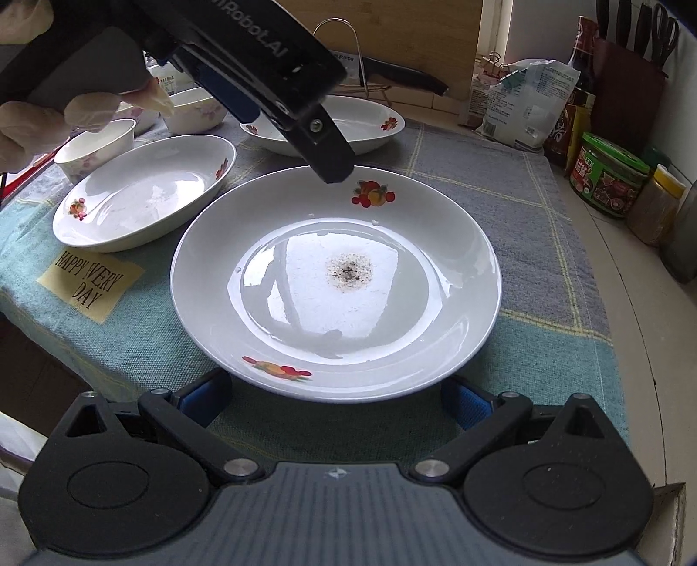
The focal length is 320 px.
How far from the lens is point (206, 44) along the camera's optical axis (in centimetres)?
6.1

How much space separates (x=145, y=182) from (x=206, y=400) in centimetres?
27.2

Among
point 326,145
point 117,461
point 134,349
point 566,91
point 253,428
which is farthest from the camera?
point 566,91

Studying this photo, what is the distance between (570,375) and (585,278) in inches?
4.07

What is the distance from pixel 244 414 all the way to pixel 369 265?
0.114 m

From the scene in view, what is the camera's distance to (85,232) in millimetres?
218

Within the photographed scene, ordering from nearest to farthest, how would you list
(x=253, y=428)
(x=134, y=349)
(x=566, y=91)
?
(x=253, y=428) → (x=134, y=349) → (x=566, y=91)

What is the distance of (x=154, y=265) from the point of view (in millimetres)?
205

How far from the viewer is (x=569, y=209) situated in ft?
0.932

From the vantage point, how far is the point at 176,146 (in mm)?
286

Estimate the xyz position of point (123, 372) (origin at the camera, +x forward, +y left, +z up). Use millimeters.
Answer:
(151, 120, -42)

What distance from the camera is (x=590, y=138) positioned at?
0.264 m

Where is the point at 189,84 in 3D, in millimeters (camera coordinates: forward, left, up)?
(490, 293, 425)

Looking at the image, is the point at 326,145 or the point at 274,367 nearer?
the point at 326,145

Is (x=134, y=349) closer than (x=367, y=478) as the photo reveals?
No

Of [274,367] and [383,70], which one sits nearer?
[274,367]

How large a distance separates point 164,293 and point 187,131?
29.1 centimetres

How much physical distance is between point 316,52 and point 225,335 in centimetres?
12.6

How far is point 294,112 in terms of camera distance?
0.075 metres

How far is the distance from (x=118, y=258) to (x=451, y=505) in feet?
0.854

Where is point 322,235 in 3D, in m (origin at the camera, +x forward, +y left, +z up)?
(0.218, 0.010, 0.043)

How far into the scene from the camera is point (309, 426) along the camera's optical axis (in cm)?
13.9

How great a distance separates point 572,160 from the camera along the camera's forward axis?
0.322 metres
